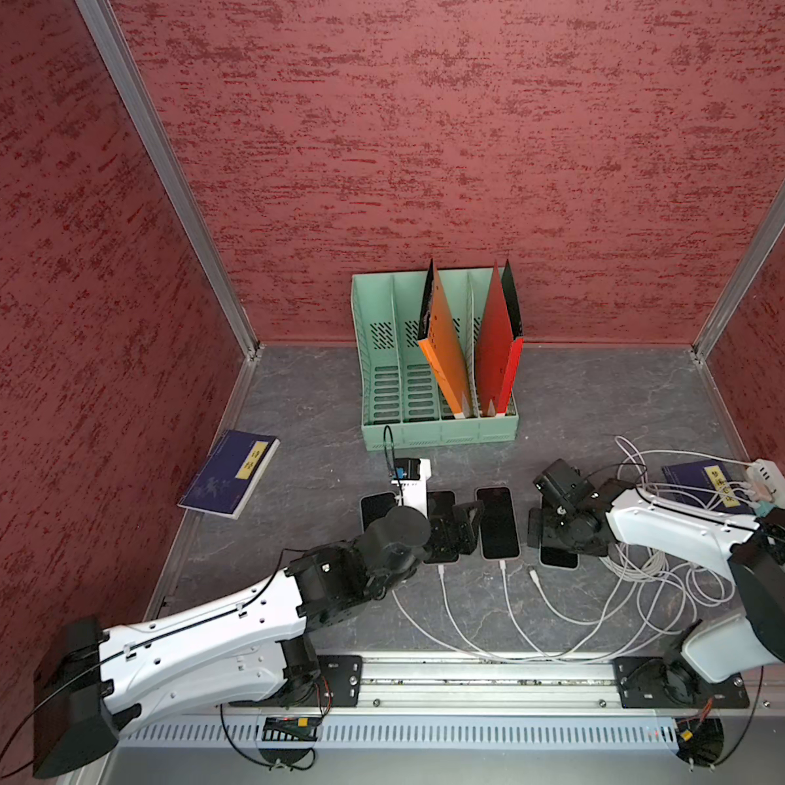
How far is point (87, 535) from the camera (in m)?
0.720
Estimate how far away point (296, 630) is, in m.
0.515
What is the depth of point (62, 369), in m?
0.674
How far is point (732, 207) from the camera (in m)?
0.977
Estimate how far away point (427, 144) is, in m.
0.871
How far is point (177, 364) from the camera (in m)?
0.954
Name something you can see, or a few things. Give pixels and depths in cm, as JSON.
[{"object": "green plastic file organizer", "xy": [405, 404], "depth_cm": 111.2}, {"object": "orange folder", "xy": [440, 345], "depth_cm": 85.8}]
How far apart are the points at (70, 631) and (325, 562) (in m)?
0.236
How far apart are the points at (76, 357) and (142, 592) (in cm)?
44.8
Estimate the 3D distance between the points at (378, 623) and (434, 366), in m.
0.456
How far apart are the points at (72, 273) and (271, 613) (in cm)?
57.9
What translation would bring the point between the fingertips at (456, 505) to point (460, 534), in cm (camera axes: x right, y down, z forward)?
0.4, 1.7, -9.6
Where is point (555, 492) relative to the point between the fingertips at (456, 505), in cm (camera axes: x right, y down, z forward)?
15.4, -2.4, -1.3
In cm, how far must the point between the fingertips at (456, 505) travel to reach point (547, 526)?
17.8
